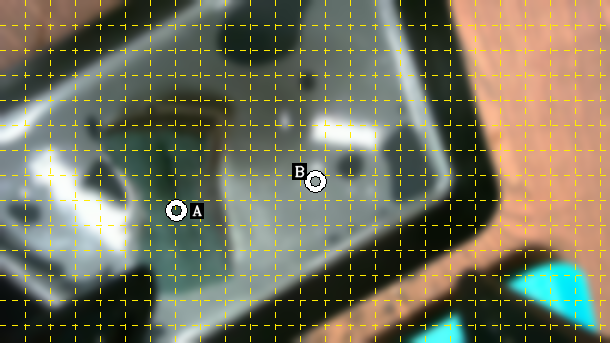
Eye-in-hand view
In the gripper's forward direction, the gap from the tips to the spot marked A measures 54 millimeters.
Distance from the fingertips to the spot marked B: 97 millimeters.
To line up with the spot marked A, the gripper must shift left.
